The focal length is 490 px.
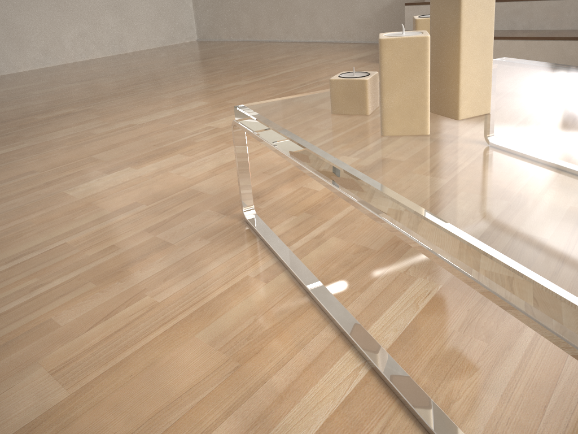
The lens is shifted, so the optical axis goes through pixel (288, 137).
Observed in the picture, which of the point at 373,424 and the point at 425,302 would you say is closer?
the point at 373,424

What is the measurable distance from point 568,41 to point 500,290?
6.75 feet

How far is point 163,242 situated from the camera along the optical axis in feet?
3.20

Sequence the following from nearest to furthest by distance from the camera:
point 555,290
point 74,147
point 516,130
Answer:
1. point 555,290
2. point 516,130
3. point 74,147

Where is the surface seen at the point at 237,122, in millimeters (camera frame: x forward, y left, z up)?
(946, 99, 29)

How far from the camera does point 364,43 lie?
11.7ft

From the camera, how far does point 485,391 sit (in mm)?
570

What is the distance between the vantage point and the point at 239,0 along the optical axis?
4309 mm

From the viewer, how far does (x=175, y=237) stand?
0.99m

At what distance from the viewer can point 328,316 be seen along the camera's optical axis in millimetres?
717

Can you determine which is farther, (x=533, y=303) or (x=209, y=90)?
(x=209, y=90)

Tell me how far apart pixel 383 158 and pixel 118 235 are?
645mm

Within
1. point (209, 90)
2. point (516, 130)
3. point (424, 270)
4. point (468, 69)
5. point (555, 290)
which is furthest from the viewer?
point (209, 90)

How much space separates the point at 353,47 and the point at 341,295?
2839 mm

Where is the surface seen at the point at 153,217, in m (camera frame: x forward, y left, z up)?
(1.09, 0.30, -0.17)

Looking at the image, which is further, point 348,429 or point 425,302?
point 425,302

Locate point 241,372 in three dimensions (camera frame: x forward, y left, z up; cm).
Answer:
(63, 6, -30)

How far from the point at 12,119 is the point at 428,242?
2.15 meters

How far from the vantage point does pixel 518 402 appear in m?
0.55

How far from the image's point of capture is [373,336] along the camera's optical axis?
0.67 metres

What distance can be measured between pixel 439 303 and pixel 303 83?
1.71 m

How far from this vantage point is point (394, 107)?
679mm

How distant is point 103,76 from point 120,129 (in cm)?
141
